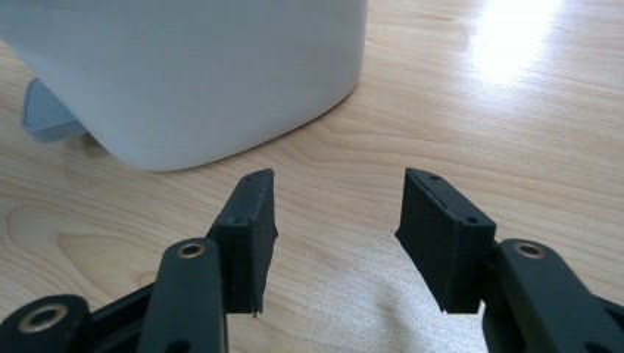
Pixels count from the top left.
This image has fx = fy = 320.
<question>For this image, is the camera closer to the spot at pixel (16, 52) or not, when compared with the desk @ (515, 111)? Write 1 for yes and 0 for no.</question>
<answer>1</answer>
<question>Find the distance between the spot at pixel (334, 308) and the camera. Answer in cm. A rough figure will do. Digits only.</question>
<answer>13</answer>
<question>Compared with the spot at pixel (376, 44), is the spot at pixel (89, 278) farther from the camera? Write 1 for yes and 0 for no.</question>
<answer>0</answer>
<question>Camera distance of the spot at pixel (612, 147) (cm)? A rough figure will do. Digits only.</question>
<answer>17</answer>
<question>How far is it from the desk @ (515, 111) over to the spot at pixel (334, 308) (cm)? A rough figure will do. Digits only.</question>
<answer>16</answer>
